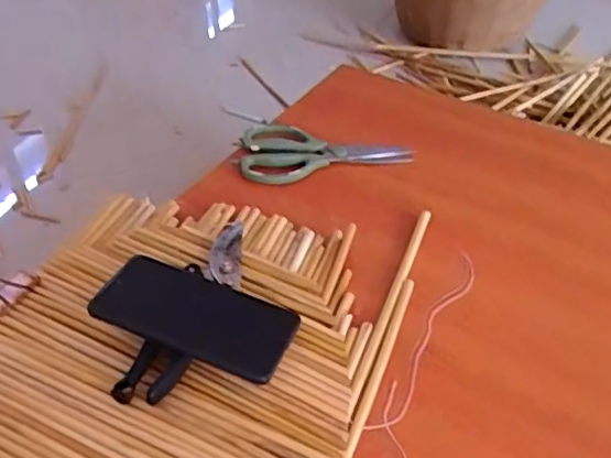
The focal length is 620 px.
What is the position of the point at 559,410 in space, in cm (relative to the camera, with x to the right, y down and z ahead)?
(20.4, 14.5, 49.8)

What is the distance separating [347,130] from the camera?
0.883 meters

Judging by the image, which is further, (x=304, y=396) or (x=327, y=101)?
(x=327, y=101)

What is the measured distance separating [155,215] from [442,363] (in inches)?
12.92

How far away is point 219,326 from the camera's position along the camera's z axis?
1.696 ft

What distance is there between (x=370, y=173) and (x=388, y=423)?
32.6 centimetres

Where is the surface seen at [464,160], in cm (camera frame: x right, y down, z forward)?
(18.9, -8.2, 74.0)

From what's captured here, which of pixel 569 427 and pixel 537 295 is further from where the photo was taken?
pixel 537 295

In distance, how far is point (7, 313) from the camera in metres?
0.560

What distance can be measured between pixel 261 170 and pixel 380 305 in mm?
236

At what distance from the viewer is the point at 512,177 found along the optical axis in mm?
714

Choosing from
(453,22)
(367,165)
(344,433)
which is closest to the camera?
(344,433)

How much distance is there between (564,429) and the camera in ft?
1.596

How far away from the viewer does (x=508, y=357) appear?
0.532 meters

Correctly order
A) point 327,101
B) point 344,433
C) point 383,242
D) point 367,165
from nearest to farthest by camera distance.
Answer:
1. point 344,433
2. point 383,242
3. point 367,165
4. point 327,101

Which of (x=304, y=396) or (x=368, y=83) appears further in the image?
(x=368, y=83)

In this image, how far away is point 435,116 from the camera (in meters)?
0.832

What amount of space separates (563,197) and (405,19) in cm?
93.6

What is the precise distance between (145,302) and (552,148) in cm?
52.6

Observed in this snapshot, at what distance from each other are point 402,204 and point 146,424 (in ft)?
1.184

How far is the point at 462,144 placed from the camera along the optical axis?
76.7cm

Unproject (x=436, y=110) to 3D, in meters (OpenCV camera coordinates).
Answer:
(0.178, -0.161, 0.842)

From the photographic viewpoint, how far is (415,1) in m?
1.420
